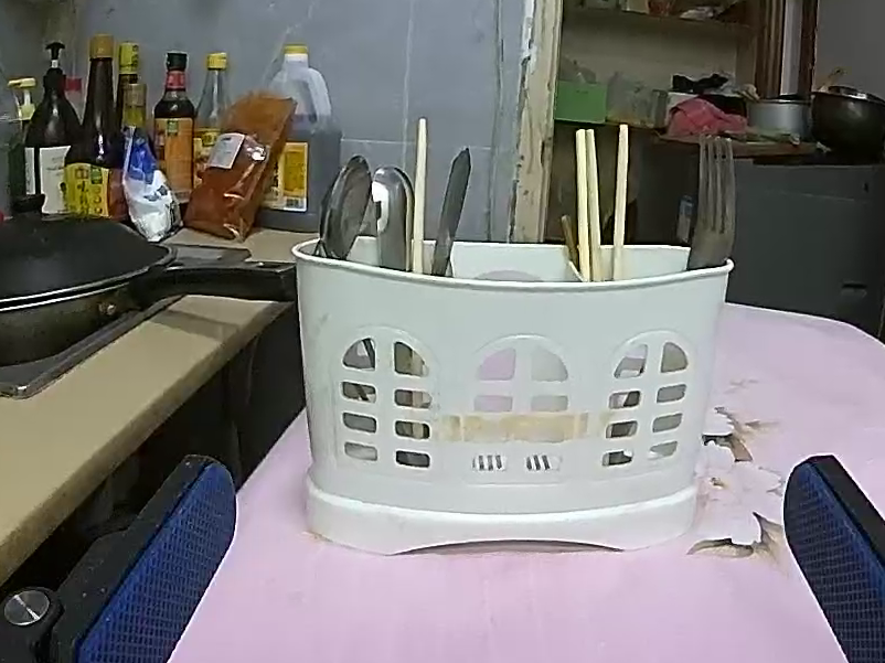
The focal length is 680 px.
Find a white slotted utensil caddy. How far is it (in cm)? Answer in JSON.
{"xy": [513, 396], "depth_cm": 26.2}
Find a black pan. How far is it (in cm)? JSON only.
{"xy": [23, 287], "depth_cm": 46.3}
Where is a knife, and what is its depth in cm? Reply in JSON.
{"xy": [458, 192], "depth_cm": 31.6}
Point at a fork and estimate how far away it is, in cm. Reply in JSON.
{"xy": [716, 178], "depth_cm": 29.0}
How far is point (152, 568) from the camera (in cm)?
7.8
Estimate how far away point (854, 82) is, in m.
1.583
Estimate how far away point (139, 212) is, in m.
0.778
